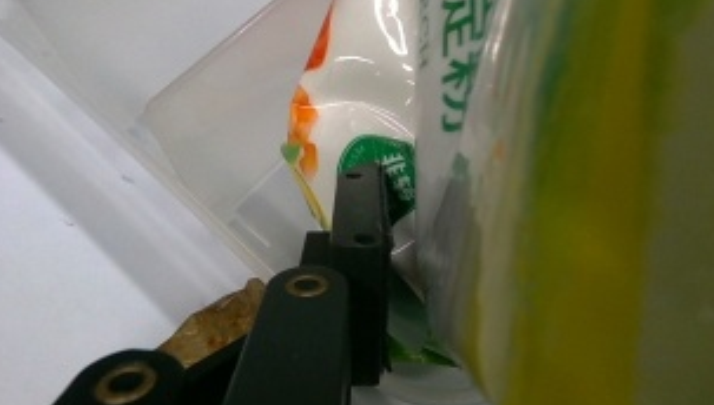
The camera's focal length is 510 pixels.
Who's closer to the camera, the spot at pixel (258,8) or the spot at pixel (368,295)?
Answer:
the spot at pixel (368,295)
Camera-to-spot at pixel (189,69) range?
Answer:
18.0 cm
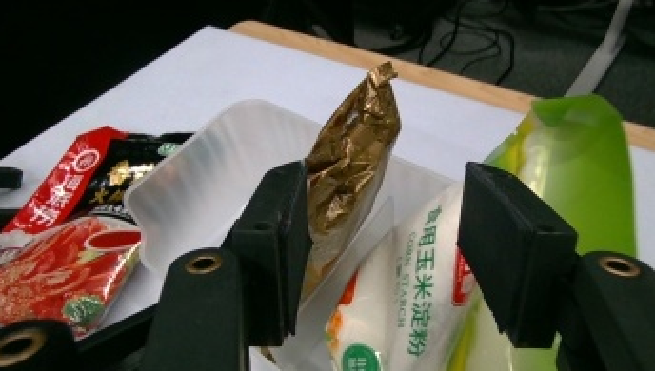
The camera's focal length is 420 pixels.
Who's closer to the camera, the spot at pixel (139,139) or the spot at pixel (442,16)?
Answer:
the spot at pixel (139,139)
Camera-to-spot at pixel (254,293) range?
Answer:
7.6 cm
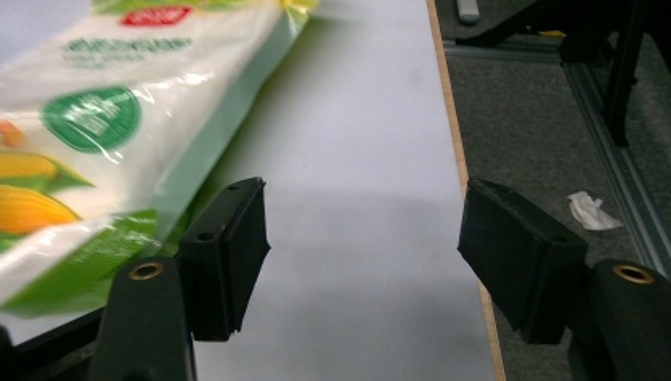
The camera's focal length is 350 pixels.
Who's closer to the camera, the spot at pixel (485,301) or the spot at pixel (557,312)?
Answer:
the spot at pixel (557,312)
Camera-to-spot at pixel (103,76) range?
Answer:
12.9 cm
